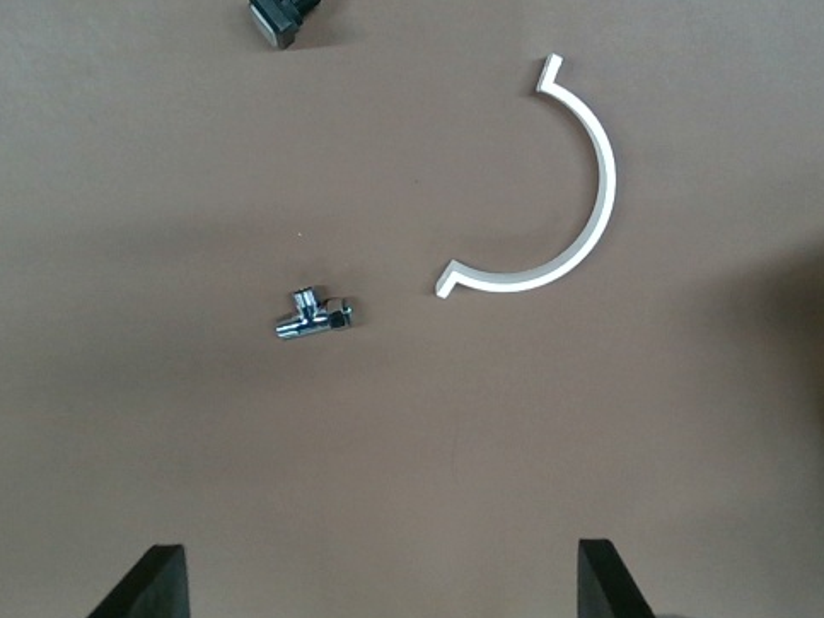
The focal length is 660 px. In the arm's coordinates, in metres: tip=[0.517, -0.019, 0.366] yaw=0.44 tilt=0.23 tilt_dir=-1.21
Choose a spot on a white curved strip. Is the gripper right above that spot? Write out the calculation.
White curved strip: pixel (459, 274)
Spot straight below the gripper: (423, 238)
Error right in the image ≈ 0.027 m
Error up in the image ≈ -0.024 m
Image right, in the arm's axes = (cos(yaw), sin(yaw)) = (cos(0.44), sin(0.44)) = (0.905, 0.426)
Image up, in the arm's axes = (-sin(yaw), cos(yaw)) = (-0.426, 0.905)
Move = error right × image right + error up × image up = 0.027 × (0.905, 0.426) + (-0.024) × (-0.426, 0.905) = (0.035, -0.010) m
Target = tip + move = (0.517, -0.019) + (0.035, -0.010) = (0.552, -0.029) m
Length of the move = √(0.035² + (-0.010)²) = 0.036 m
Lined up (within 0.02 m)? 0.036 ≥ 0.02, so no
